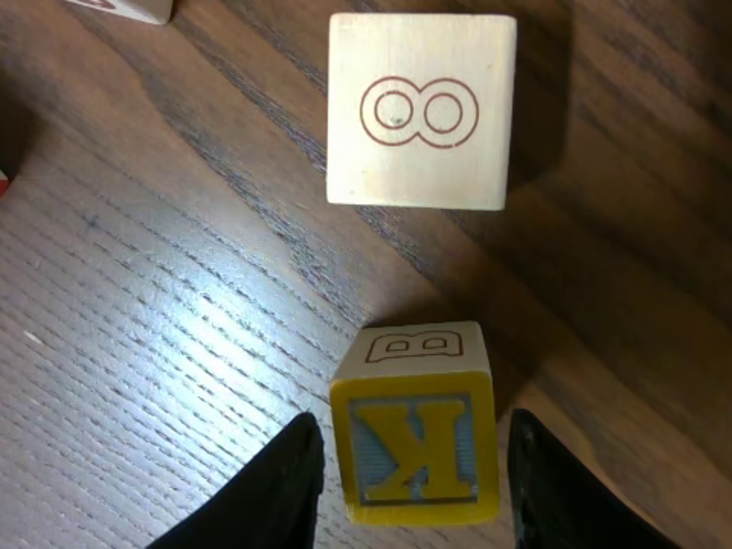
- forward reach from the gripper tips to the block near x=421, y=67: 0.012 m
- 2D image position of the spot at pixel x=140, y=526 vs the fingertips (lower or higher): lower
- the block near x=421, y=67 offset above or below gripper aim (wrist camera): up by 0.068 m
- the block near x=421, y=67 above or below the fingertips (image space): above
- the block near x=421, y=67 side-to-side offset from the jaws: right by 0.003 m
